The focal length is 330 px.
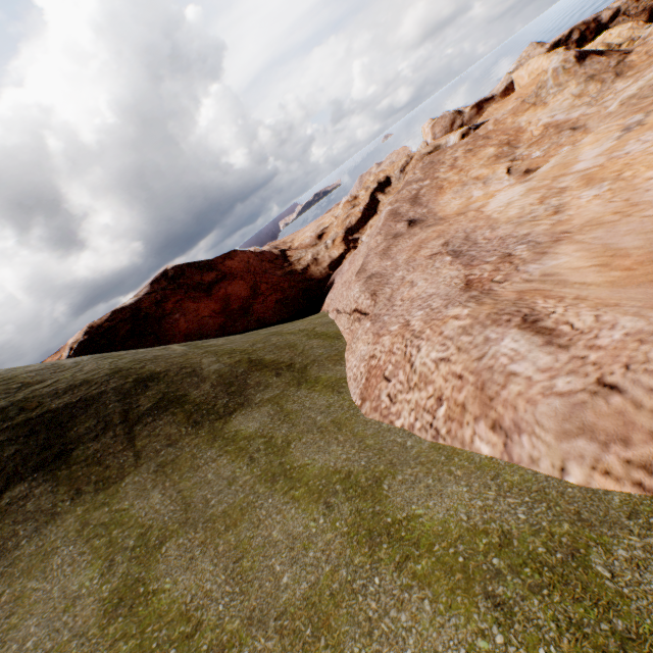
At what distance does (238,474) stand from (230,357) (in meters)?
6.91

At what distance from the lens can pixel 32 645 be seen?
516 cm

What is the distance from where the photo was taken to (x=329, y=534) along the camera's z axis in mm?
5152

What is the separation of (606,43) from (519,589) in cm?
6023

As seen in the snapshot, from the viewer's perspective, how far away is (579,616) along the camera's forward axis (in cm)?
293

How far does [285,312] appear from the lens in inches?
1107

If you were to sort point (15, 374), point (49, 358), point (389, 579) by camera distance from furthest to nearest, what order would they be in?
point (49, 358), point (15, 374), point (389, 579)

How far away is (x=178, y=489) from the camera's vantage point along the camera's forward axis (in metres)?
7.77

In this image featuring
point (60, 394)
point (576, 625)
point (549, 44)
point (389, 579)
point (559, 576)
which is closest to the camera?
point (576, 625)

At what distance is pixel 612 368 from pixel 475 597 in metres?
3.53

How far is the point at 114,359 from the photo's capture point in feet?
48.9

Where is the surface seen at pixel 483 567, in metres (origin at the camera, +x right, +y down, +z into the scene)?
(1.76, 2.72, 3.68)

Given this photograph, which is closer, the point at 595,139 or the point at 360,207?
the point at 595,139

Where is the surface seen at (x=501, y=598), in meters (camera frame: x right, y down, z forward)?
(1.77, 2.75, 3.31)

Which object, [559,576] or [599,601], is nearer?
[599,601]

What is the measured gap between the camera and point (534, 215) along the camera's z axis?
10664 millimetres

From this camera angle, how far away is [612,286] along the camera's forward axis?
6.20 metres

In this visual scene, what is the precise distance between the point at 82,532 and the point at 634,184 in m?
16.2

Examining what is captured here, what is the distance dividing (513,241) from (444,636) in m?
9.80

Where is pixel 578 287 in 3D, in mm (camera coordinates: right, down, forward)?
(5094, -796, 6613)

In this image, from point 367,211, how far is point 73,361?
33.1m

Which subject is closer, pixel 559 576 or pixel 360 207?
pixel 559 576

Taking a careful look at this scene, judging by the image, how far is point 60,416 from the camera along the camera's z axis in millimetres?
10641
